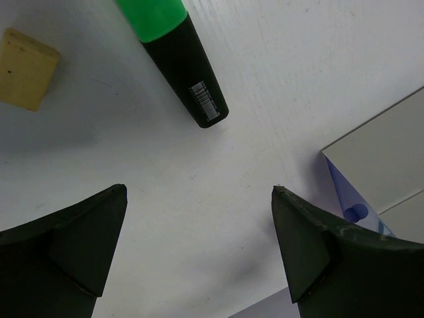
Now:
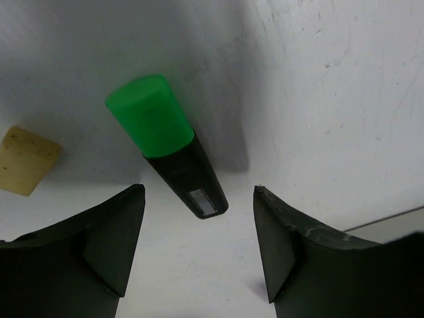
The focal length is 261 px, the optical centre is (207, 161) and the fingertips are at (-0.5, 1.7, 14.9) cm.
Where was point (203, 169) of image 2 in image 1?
[200, 56]
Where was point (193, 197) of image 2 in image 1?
[195, 94]
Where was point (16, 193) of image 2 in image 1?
[22, 107]
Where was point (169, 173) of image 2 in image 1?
[169, 62]
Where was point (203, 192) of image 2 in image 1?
[204, 87]
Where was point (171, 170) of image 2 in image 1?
[170, 57]
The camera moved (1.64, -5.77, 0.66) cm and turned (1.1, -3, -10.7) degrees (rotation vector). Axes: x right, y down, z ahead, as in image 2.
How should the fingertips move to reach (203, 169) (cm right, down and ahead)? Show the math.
In image 1: (200, 56)
Lens distortion: small
With the camera's turn undone = (200, 56) rotated by (-1.1, 3, 10.7) degrees = (233, 63)
Parallax in y = 63 - 169 = -106 px
Pixels from centre = 63 - 161 = -98 px
Depth = (focal length × move down - pixels from centre × move ahead) / parallax = (261 × (-5.77) - (-98) × 0.66) / (-106) = (-1505.97 - (-64.68)) / (-106) = -1441.29 / (-106) = 13.6 cm
Right of the camera = (x - centre x) × depth / focal length = (203 - 207) × 13.6 / 261 = -0.2 cm
Down from the camera = (y - centre y) × depth / focal length = (169 - 161) × 13.6 / 261 = 0.4 cm
From the fingertips = (right, down, depth) - fingertips = (-0.2, 0.4, 13.6) - (-0.5, 1.7, 14.9) = (0.3, -1.3, -1.3) cm
Is that point where the fingertips would close? maybe
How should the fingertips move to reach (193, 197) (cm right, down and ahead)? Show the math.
In image 1: (195, 94)
Lens distortion: small
With the camera's turn undone = (195, 94) rotated by (-1.1, 3, 10.7) degrees = (221, 99)
Parallax in y = 99 - 197 = -98 px
Pixels from centre = 99 - 161 = -62 px
Depth = (focal length × move down - pixels from centre × move ahead) / parallax = (261 × (-5.77) - (-62) × 0.66) / (-98) = (-1505.97 - (-40.92)) / (-98) = -1465.05 / (-98) = 14.9 cm
Right of the camera = (x - centre x) × depth / focal length = (193 - 207) × 14.9 / 261 = -0.8 cm
Down from the camera = (y - centre y) × depth / focal length = (197 - 161) × 14.9 / 261 = 2.1 cm
From the fingertips = (right, down, depth) - fingertips = (-0.8, 2.1, 14.9) - (-0.5, 1.7, 14.9) = (-0.3, 0.4, 0.0) cm
Is that point where the fingertips would close? yes
